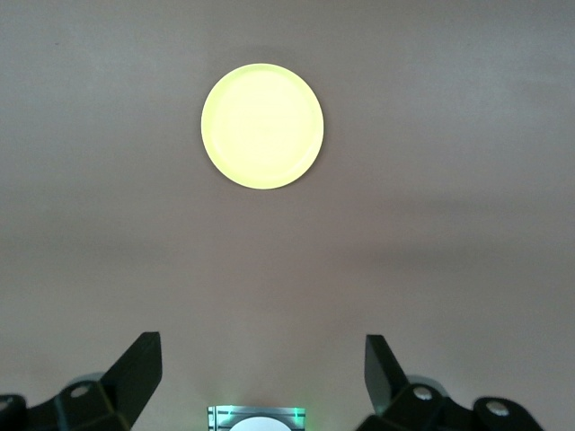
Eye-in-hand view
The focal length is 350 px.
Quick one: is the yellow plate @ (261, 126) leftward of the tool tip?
Yep
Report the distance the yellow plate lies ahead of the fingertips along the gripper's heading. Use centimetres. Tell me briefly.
Roughly 40 cm ahead of the tips.
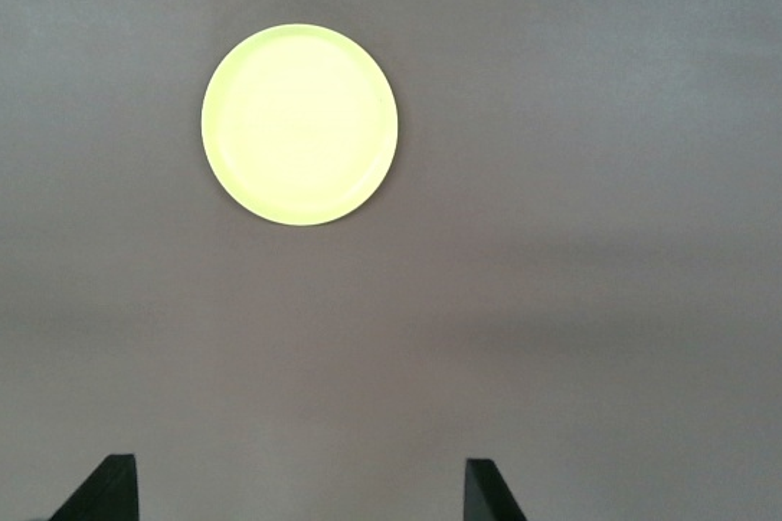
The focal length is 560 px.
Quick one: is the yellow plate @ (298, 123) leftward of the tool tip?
Yep
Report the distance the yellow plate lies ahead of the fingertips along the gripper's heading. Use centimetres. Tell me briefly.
Roughly 40 cm ahead of the tips.
